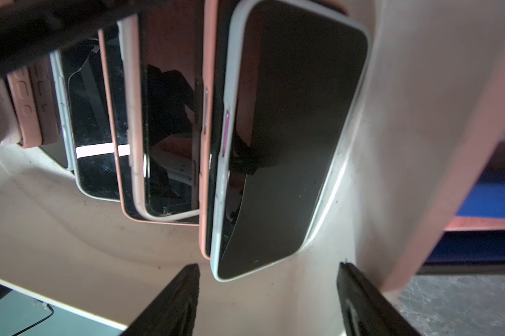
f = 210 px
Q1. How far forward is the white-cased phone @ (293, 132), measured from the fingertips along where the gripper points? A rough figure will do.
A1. around 5 centimetres

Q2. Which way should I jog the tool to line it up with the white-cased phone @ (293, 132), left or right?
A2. right

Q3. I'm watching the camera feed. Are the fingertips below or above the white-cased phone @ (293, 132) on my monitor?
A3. below

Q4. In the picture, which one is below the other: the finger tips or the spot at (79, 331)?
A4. the spot at (79, 331)

